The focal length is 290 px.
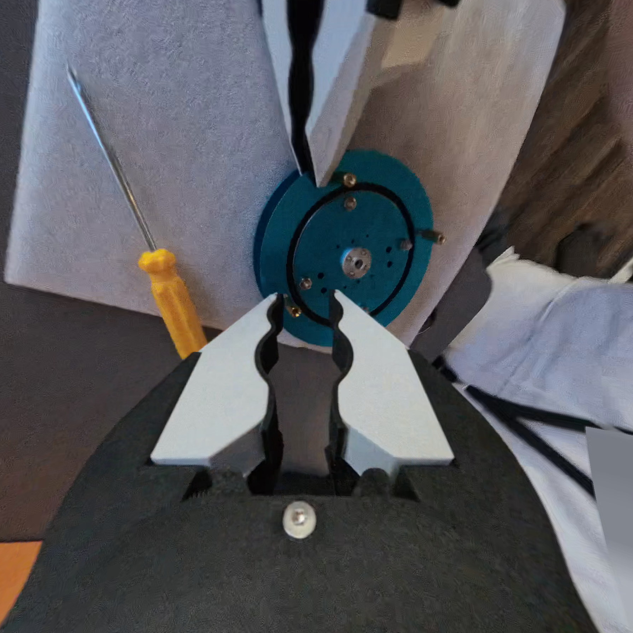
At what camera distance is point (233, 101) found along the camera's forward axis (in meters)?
0.14

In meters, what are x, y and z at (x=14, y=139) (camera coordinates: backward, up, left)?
(-0.114, 0.073, 0.124)

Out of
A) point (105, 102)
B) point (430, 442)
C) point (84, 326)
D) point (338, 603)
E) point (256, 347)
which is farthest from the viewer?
point (84, 326)

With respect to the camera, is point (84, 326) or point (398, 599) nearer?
point (398, 599)

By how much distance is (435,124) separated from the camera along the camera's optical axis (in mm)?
188

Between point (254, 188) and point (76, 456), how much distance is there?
21.4 cm

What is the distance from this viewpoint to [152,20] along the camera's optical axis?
115 millimetres

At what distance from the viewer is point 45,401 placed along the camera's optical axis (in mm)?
165

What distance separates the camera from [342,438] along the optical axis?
0.07 m

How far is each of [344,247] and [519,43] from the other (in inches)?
7.14

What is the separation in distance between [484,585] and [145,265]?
16.1 cm

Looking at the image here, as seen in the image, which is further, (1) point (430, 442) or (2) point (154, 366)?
(2) point (154, 366)

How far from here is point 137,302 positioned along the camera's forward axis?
16.0 cm

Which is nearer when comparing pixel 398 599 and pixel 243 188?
pixel 398 599

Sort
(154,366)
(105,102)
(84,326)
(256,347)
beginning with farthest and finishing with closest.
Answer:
(154,366)
(84,326)
(105,102)
(256,347)

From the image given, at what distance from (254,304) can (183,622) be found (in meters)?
0.16

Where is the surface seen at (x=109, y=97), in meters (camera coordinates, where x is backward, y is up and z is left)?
(-0.119, 0.093, 0.088)

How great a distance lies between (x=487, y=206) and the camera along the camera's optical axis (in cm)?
23.5

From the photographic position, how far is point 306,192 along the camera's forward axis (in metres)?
0.15

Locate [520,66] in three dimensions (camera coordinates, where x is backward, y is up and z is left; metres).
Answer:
(-0.202, 0.171, -0.139)

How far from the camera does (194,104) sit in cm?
13.2

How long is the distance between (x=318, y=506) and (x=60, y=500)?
0.844 feet
